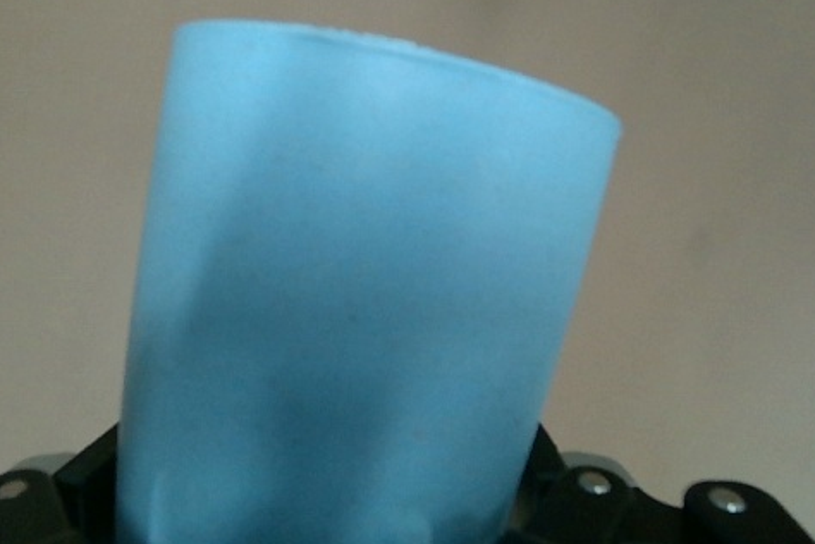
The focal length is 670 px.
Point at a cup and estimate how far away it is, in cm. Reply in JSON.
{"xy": [373, 210], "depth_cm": 9.9}
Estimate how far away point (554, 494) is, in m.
0.109
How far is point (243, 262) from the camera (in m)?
0.103
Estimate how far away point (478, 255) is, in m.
0.104
